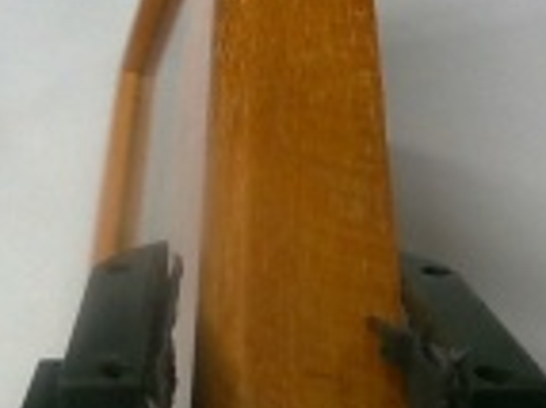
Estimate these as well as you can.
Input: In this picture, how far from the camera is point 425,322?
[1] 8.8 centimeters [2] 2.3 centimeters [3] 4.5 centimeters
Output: [1]
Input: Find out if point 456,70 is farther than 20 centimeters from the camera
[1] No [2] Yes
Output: [2]
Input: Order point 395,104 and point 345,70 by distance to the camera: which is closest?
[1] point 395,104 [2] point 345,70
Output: [2]
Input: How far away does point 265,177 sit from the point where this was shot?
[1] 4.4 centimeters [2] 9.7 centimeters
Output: [2]
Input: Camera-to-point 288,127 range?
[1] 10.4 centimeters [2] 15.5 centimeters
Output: [1]
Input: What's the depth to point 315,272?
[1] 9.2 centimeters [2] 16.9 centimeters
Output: [1]
